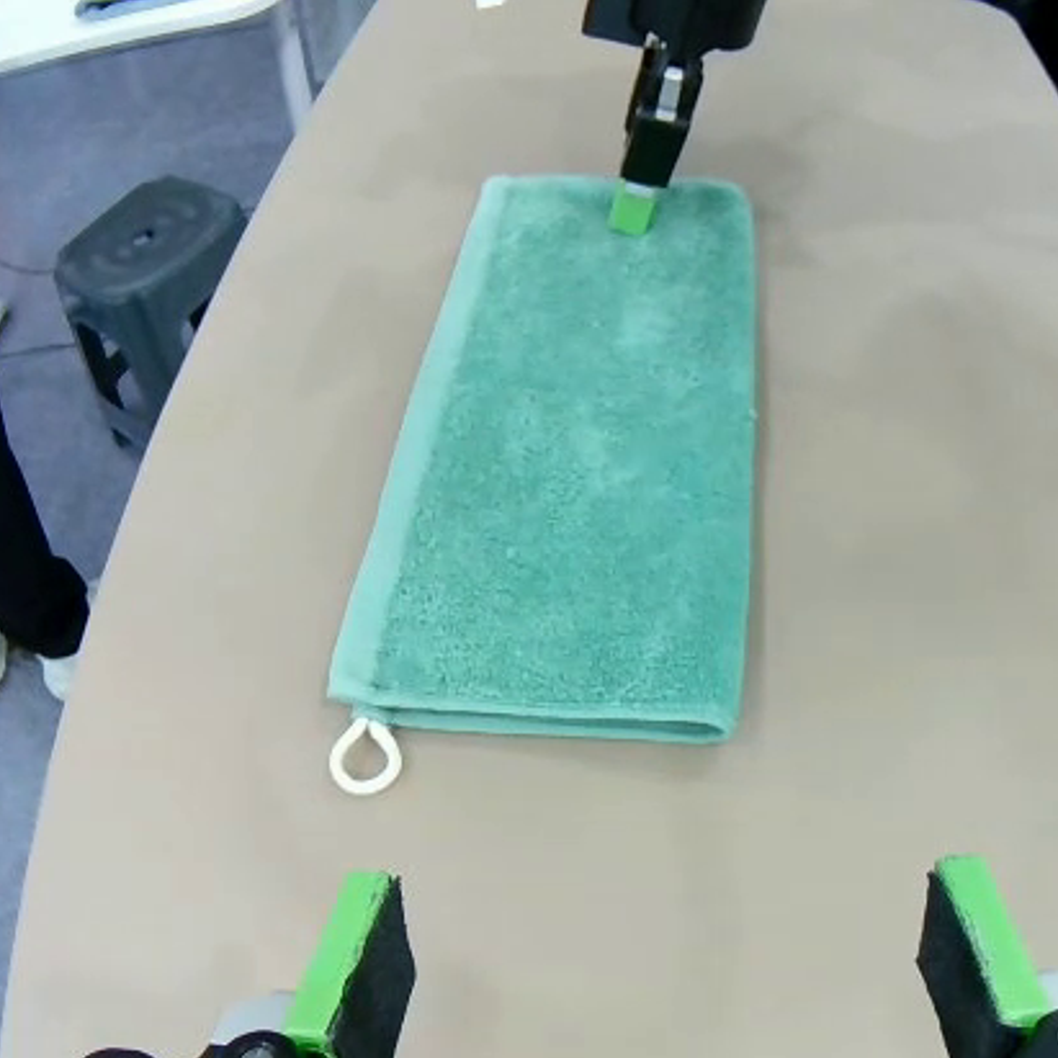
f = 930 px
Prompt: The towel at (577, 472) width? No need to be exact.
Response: 17 cm.

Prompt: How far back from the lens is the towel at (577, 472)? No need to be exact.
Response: 44 cm.

